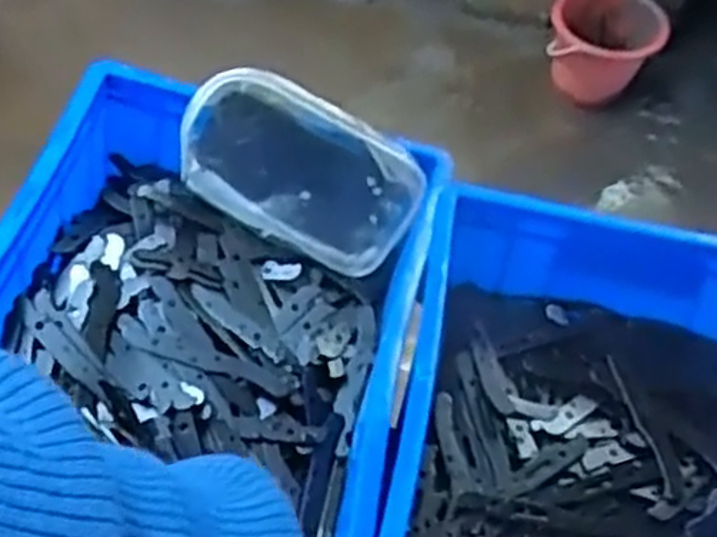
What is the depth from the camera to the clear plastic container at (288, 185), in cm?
79.1
